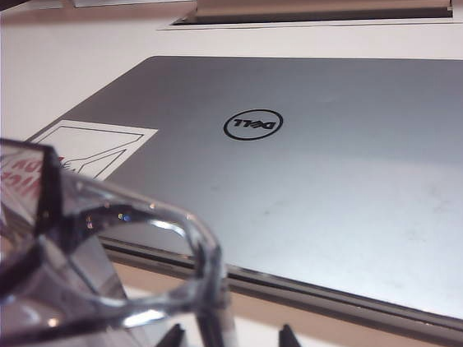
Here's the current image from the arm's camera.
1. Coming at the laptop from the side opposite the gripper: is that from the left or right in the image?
right
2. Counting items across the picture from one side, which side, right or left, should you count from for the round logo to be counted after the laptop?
right
